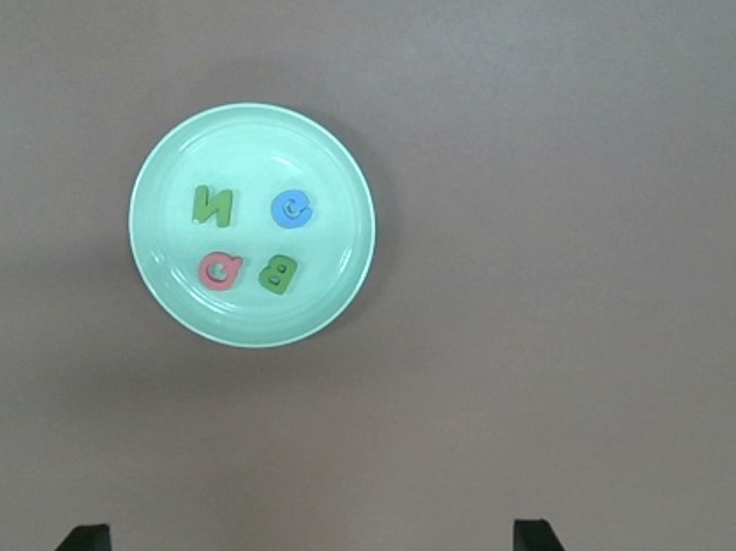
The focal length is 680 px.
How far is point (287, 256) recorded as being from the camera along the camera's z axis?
0.575 meters

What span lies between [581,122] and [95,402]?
1.588ft

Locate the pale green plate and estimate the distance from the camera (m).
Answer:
(252, 138), 0.554 m

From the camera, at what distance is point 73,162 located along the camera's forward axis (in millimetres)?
561

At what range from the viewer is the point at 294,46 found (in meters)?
0.545

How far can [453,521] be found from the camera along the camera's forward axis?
24.90 inches

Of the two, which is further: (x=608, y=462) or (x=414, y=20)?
(x=608, y=462)

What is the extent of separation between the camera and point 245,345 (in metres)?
0.568

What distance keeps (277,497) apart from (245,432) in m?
0.070

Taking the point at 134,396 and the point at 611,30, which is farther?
the point at 134,396

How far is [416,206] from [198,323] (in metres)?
0.207

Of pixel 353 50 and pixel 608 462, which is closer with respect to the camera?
pixel 353 50

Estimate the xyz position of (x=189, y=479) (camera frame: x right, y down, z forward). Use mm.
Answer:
(-165, 188, 621)

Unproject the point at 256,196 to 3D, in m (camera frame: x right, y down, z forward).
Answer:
(-0.093, -0.065, 0.565)

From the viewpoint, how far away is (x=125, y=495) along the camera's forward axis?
0.624m

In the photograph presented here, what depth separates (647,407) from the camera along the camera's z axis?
0.610m

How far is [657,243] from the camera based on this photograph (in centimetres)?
58.0

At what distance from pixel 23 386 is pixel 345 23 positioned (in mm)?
421
